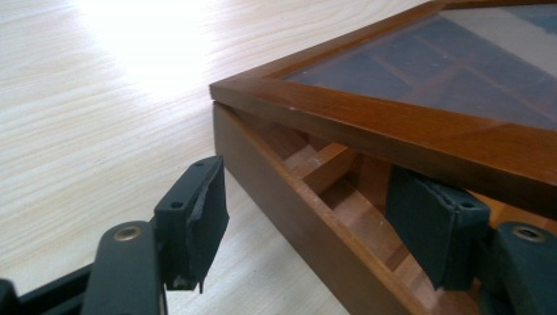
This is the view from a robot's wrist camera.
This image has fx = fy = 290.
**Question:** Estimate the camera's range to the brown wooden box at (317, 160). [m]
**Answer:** Around 0.153 meters.

